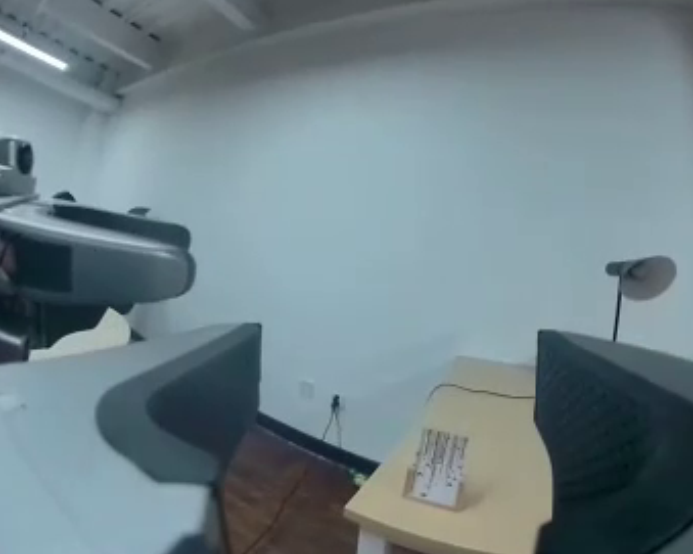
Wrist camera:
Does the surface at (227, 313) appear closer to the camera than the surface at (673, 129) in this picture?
No.
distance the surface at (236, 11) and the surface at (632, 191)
2.74 metres.
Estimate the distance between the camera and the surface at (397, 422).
1.53 metres.
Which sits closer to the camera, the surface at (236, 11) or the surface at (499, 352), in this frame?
The surface at (499, 352).
